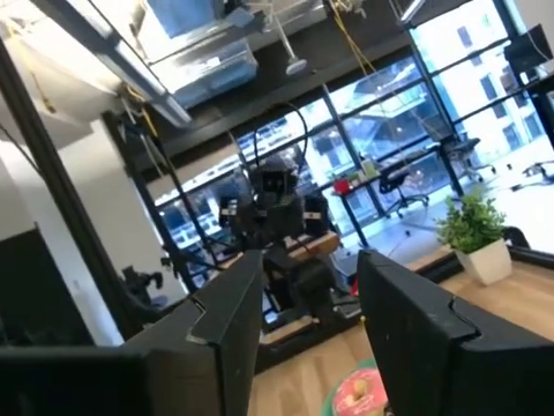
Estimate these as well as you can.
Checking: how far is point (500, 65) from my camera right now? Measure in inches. 172 in.
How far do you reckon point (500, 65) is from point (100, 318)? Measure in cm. 503 cm.
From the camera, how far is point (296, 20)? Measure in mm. 4325 mm.
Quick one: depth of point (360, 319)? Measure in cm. 75 cm.
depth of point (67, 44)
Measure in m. 2.85 m.
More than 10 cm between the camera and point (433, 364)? No.
